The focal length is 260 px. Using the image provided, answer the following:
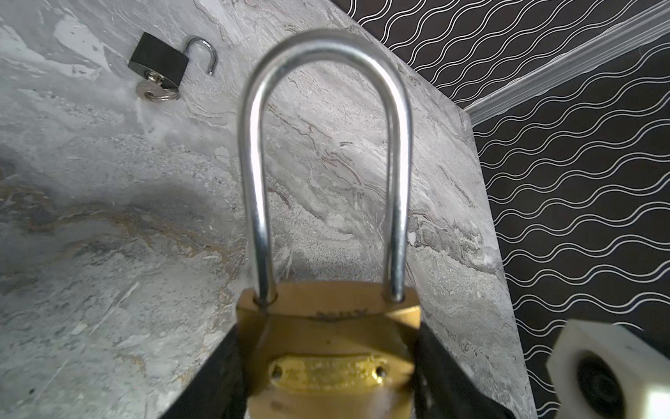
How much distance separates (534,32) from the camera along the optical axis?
46.7 centimetres

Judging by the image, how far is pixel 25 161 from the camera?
13.9 centimetres

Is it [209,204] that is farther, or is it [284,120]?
[284,120]

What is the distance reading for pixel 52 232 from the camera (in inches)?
5.59

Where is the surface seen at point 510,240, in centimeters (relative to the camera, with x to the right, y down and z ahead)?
(37.8, 6.0, 57.3)

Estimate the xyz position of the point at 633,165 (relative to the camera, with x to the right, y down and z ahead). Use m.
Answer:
(0.506, -0.070, 0.442)

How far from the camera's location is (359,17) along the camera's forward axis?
42.6cm

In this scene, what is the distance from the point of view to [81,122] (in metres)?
0.16

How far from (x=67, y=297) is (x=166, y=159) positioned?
0.09 meters

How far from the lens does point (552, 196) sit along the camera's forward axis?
52.5cm

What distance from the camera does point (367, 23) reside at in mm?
437

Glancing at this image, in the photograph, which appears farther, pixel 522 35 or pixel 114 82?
pixel 522 35

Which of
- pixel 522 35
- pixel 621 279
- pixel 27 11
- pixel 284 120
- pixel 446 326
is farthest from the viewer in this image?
pixel 522 35

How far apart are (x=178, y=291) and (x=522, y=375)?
54.8 centimetres

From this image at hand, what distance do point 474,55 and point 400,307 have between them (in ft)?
1.96

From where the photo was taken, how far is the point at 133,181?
16.9 cm

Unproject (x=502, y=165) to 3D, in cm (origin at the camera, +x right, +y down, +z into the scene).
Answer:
(39.2, -9.8, 60.8)

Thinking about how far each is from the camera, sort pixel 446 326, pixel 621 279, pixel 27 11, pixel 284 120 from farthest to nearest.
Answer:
1. pixel 621 279
2. pixel 446 326
3. pixel 284 120
4. pixel 27 11

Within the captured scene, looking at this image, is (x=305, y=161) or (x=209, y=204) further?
(x=305, y=161)

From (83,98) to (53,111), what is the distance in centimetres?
1.7

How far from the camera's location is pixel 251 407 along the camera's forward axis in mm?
64

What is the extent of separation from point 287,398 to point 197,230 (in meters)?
0.15

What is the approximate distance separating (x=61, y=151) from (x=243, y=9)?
0.672ft
